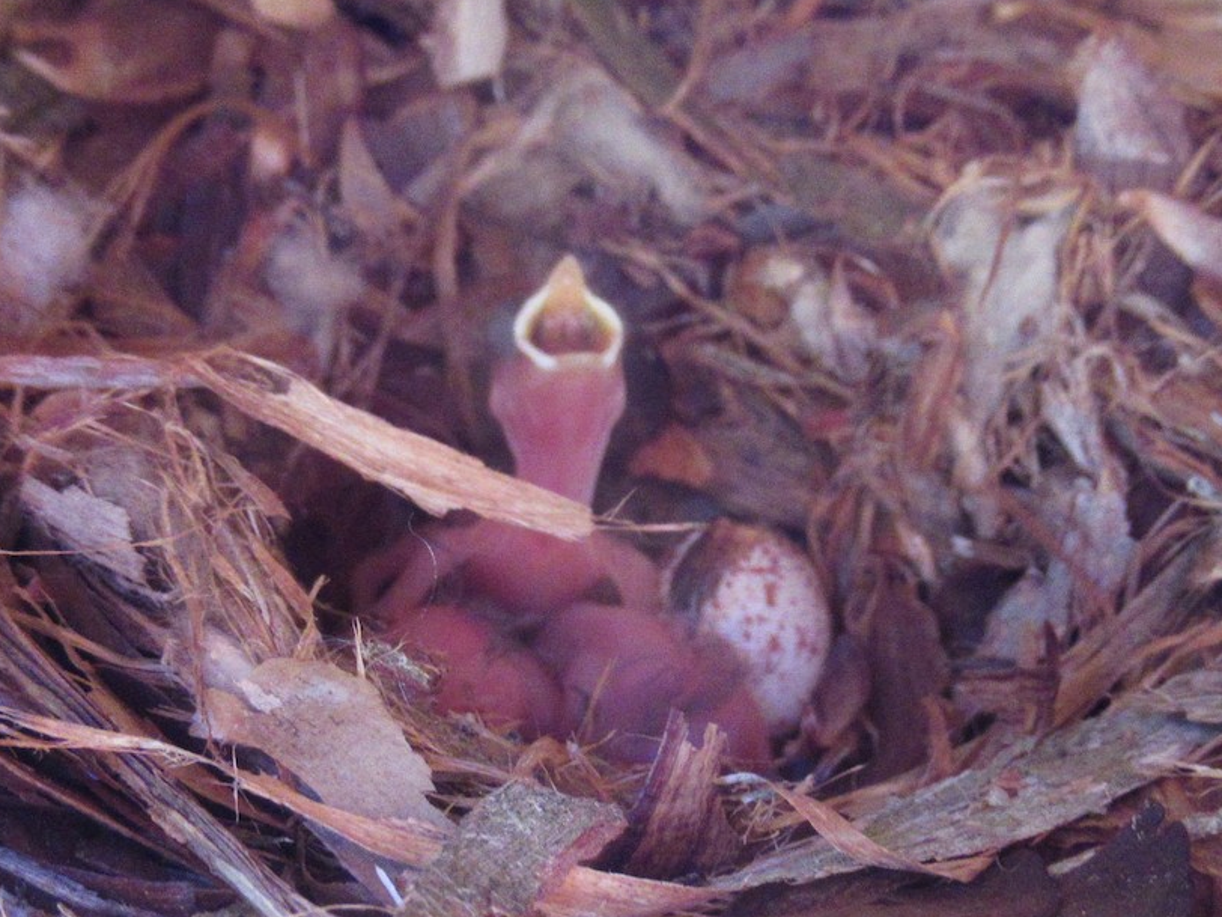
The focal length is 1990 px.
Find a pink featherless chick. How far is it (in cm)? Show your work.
Position in the image: (554, 577)
Edge pixels: (525, 303), (608, 755)
Span in the image = √((608 − 525)² + (755 − 303)²) = 460 px
Real span ≈ 4.1 cm
Depth = focal length × real span / span in the image = 1990 × 4.1 / 460 = 17.7 cm
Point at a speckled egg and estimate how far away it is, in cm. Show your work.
Position in the image: (757, 612)
Edge pixels: (708, 529), (807, 703)
Span in the image = √((807 − 708)² + (703 − 529)²) = 200 px
Real span ≈ 1.9 cm
Depth = focal length × real span / span in the image = 1990 × 1.9 / 200 = 18.9 cm
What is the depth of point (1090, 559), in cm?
18.4
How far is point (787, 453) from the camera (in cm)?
20.3
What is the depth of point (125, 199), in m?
0.191
